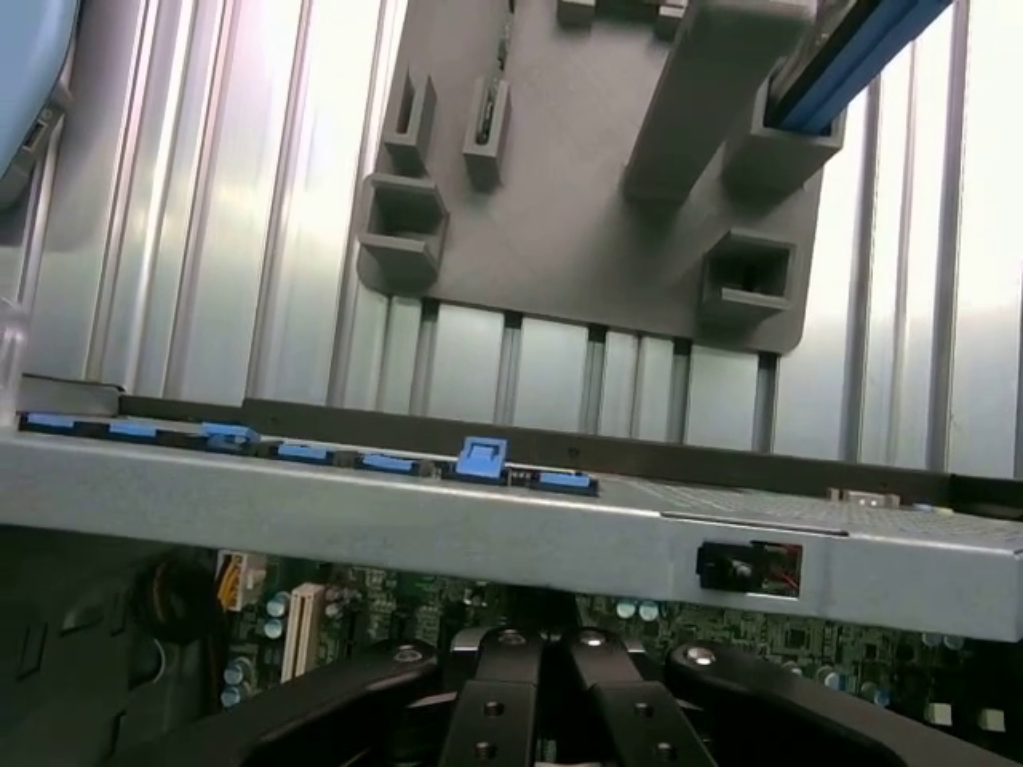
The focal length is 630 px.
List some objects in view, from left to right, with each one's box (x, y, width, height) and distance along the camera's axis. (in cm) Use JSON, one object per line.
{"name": "blue plastic part", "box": [26, 412, 51, 18], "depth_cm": 14.7}
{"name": "blue plastic part", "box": [109, 422, 48, 16], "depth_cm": 14.6}
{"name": "blue plastic part", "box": [200, 422, 61, 21], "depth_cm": 14.7}
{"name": "green circuit board", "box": [229, 558, 743, 147], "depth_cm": 26.6}
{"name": "blue plastic part", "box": [277, 443, 52, 17], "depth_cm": 14.7}
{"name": "blue plastic part", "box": [356, 454, 60, 21], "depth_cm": 14.4}
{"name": "blue plastic part", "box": [454, 436, 53, 45], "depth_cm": 15.5}
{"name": "blue plastic part", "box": [537, 471, 56, 20], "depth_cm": 14.2}
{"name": "blue plastic part", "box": [778, 0, 175, 136], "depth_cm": 19.0}

